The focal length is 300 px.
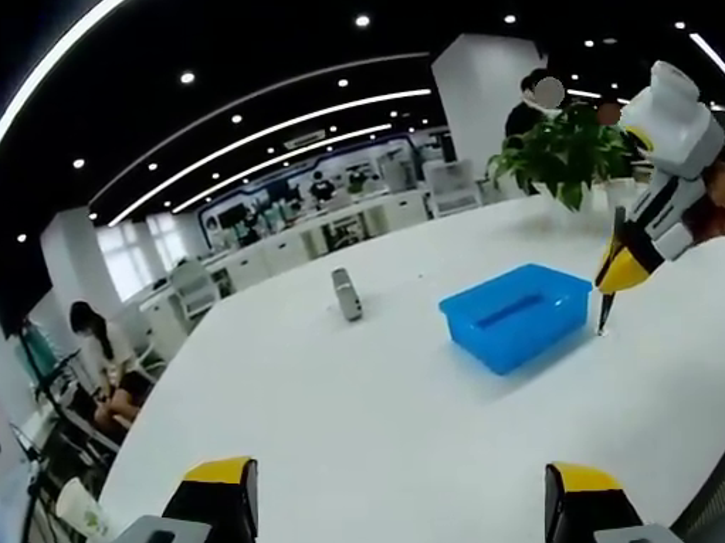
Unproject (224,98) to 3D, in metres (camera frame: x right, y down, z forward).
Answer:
(-1.837, -2.297, 3.141)

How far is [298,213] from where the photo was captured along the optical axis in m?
5.11

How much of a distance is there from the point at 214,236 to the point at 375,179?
3.06 metres

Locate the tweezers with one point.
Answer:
(603, 312)

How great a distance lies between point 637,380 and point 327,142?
17.469 ft

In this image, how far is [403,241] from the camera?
962 millimetres

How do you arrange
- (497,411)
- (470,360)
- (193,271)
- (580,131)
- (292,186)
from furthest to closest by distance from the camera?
1. (292,186)
2. (193,271)
3. (580,131)
4. (470,360)
5. (497,411)

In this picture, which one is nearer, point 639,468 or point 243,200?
point 639,468

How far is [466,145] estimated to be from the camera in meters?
3.34

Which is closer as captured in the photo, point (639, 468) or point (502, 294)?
point (639, 468)

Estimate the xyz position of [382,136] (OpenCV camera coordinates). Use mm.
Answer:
(277, -2374, 4881)

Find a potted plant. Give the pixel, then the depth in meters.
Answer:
[565, 149], 0.517 meters

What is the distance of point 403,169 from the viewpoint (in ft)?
10.88

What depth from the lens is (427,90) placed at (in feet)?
13.82

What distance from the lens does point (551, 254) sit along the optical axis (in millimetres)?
526

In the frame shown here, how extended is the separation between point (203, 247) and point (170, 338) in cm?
341.6

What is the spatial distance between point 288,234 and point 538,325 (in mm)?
2533

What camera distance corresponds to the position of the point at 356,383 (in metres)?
0.35

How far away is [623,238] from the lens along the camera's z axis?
0.559ft
